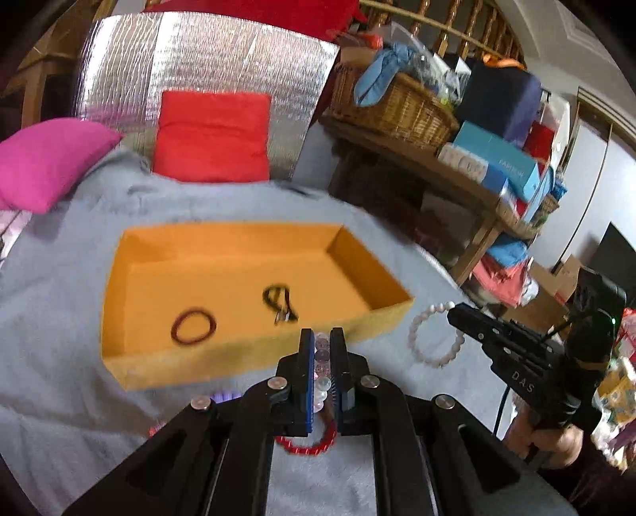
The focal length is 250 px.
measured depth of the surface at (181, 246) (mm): 310
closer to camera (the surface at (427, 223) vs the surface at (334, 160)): surface at (427, 223)
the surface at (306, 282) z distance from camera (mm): 371
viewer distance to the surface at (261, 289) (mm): 330
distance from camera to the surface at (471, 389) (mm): 299
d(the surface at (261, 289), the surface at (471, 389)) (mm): 361
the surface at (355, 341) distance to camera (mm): 303
